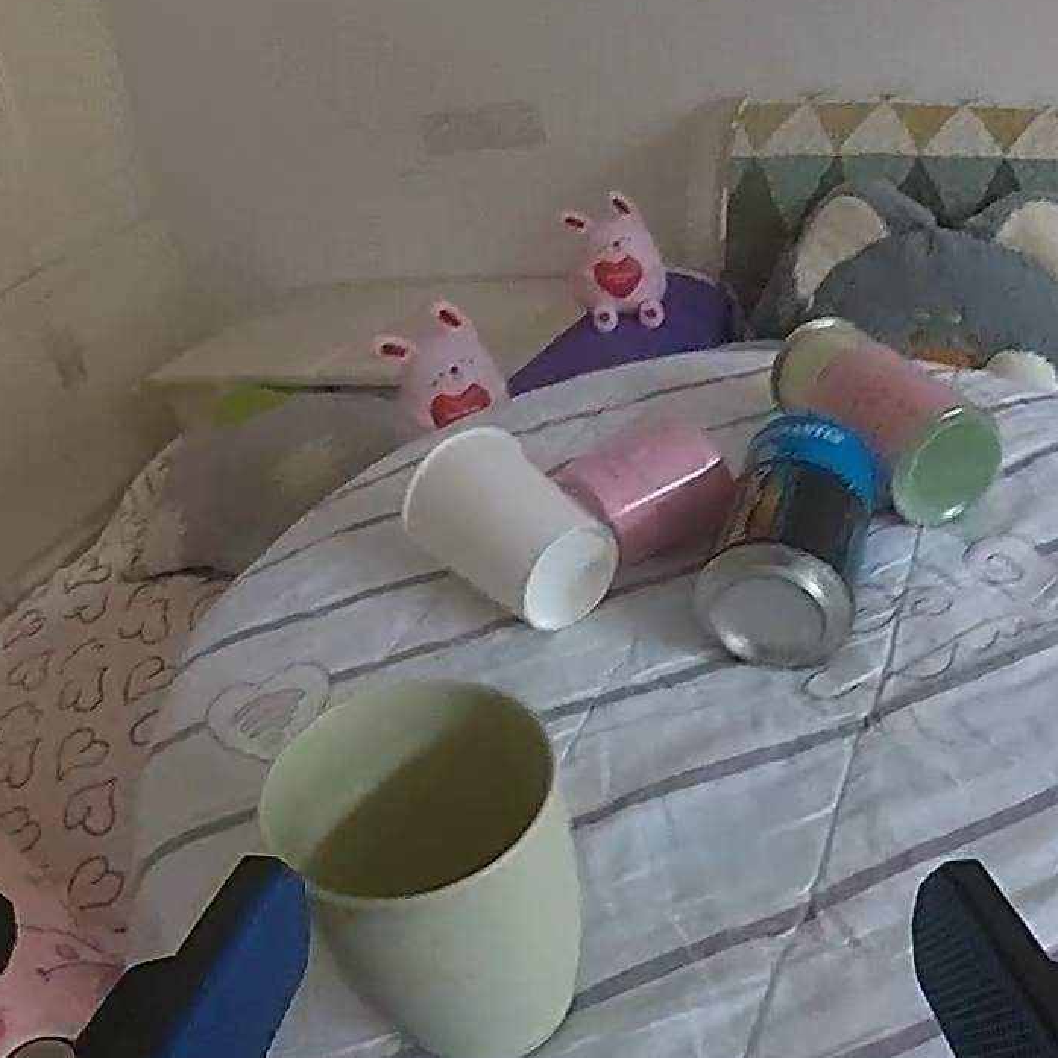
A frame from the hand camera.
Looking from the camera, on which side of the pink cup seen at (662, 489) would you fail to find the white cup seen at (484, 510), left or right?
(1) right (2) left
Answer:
1
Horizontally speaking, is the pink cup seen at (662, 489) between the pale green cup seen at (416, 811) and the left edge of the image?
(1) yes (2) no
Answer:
2
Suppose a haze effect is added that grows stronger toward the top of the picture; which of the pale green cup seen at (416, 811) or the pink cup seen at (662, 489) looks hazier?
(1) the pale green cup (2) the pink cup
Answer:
2
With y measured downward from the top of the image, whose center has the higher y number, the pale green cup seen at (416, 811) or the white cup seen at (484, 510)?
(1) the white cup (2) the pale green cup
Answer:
2
